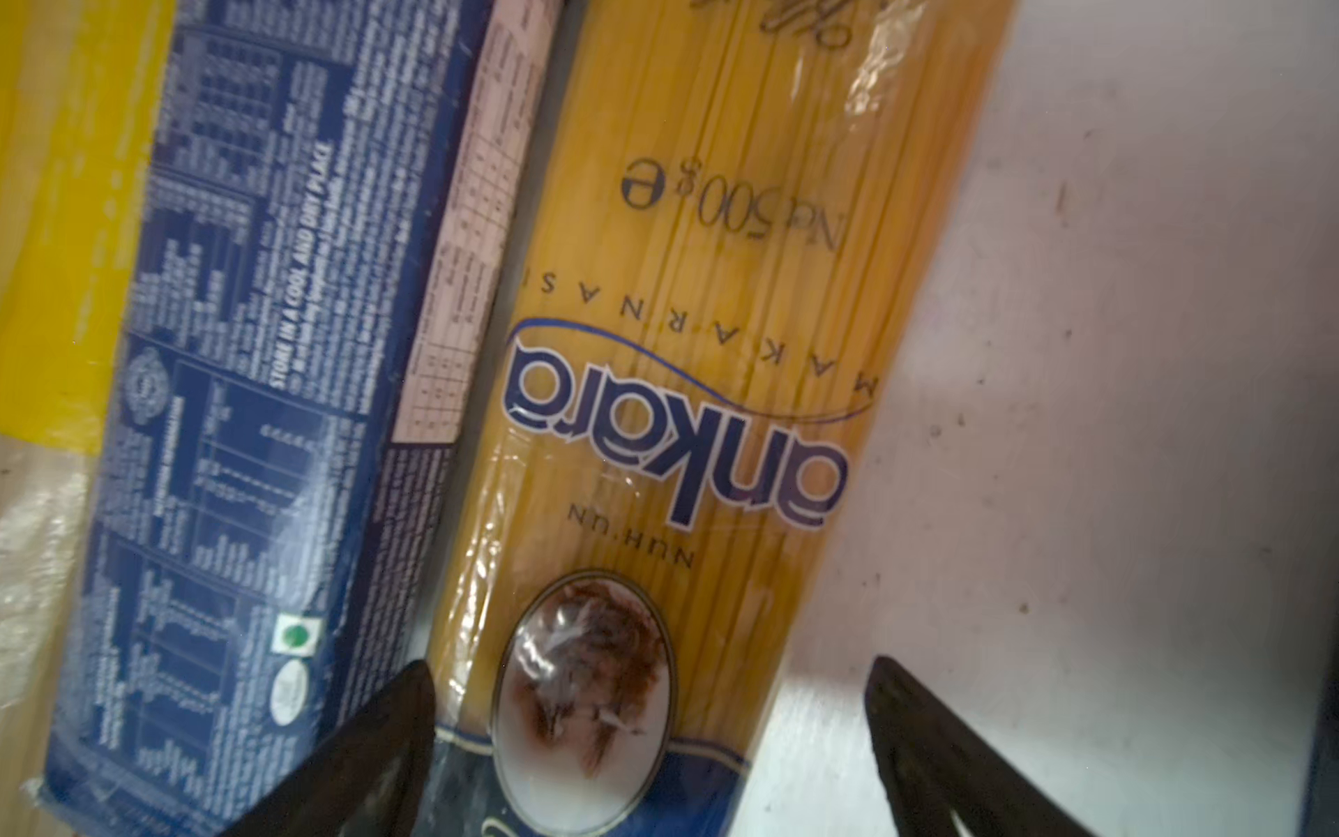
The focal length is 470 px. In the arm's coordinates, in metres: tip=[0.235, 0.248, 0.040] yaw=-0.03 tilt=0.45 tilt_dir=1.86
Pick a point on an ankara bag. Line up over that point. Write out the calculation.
Ankara bag: pixel (687, 361)
Where the gripper would land: (639, 675)
Offset right in the image ≈ 0.009 m
Offset up in the image ≈ 0.061 m
Image right, in the arm's axes = (cos(yaw), sin(yaw)) = (cos(-0.03), sin(-0.03)) = (1.000, -0.030)
Image up, in the arm's axes = (-sin(yaw), cos(yaw)) = (0.030, 1.000)
Move = offset right × image right + offset up × image up = 0.009 × (1.000, -0.030) + 0.061 × (0.030, 1.000) = (0.011, 0.061) m
Goal = tip + move = (0.235, 0.248) + (0.011, 0.061) = (0.246, 0.309) m
Distance to move = √(0.011² + 0.061²) = 0.062 m
Lined up before moving (within 0.02 m)? 0.062 ≥ 0.02, so no
